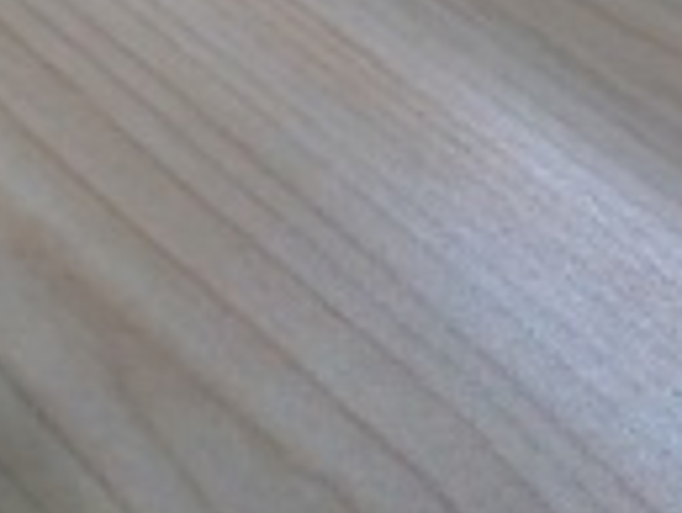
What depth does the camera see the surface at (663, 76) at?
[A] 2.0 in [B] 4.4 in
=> [B] 4.4 in
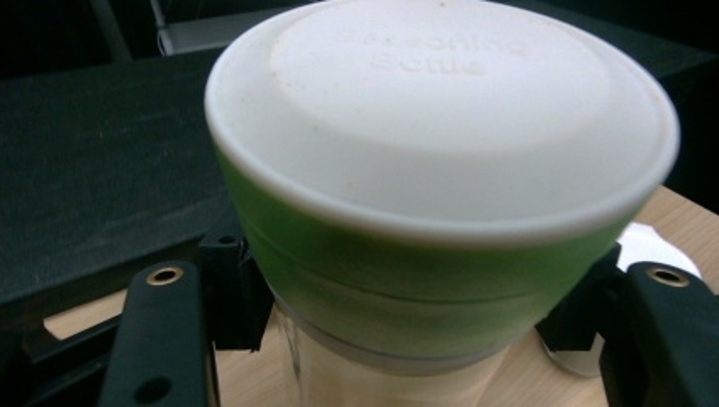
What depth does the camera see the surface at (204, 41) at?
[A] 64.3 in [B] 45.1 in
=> [A] 64.3 in
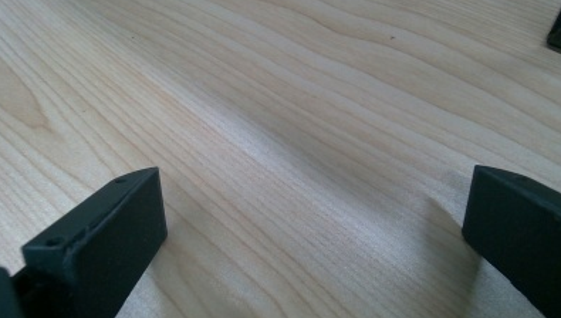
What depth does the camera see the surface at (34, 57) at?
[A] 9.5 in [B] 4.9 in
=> [B] 4.9 in
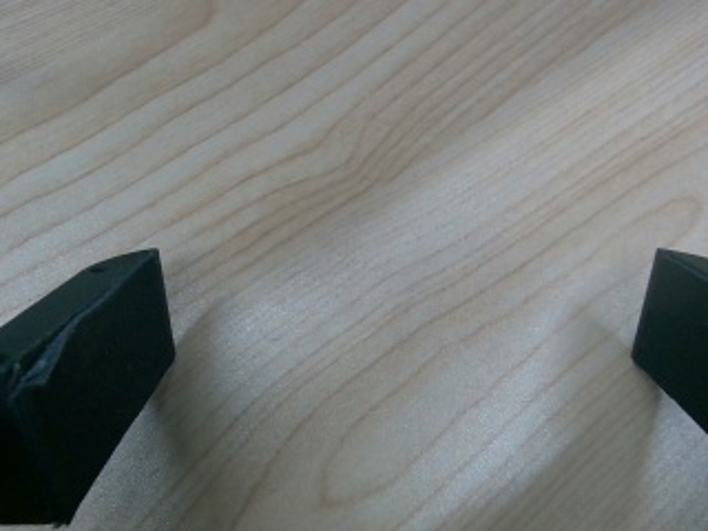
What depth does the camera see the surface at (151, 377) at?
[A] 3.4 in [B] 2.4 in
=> [A] 3.4 in
